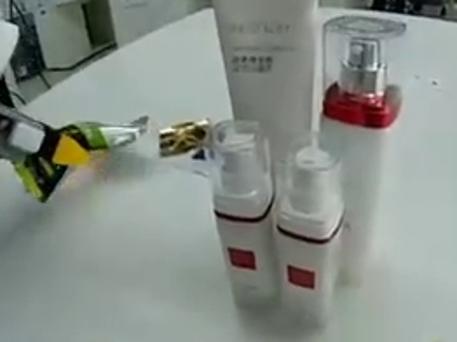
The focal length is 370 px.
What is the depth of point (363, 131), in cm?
18.0
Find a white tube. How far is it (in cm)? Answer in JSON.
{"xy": [266, 13], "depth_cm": 17.7}
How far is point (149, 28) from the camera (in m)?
2.63
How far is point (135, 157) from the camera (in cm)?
39.9
